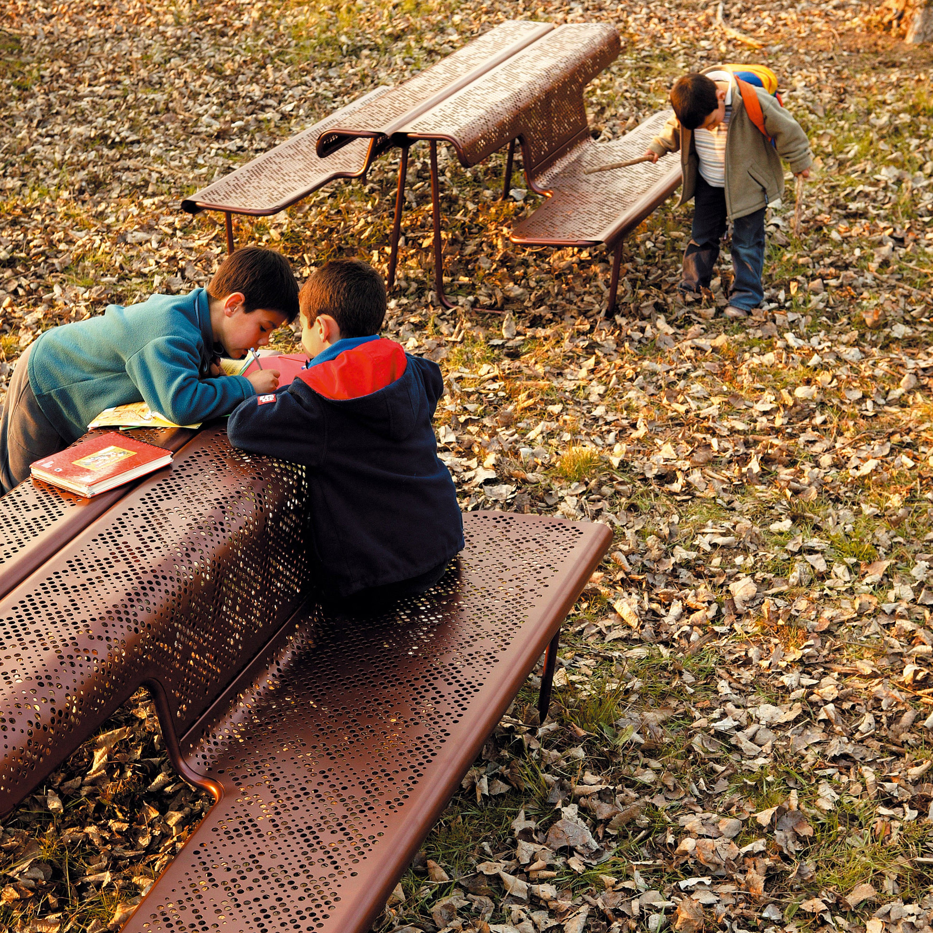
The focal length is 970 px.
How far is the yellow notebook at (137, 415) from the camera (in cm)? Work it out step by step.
Edge pixels: (88, 424), (201, 423)
Real size ≈ 35.2 cm
Size in pixels = √((201 - 88)² + (424 - 423)²) = 113 px
Distance = focal length · real size / size in pixels = 970 · 35.2 / 113 = 302.2 cm
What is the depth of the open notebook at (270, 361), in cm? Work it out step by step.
Edge pixels: (220, 361), (306, 368)
Real size ≈ 31.7 cm
Size in pixels = √((306 - 220)² + (368 - 361)²) = 86 px
Distance = focal length · real size / size in pixels = 970 · 31.7 / 86 = 357.5 cm
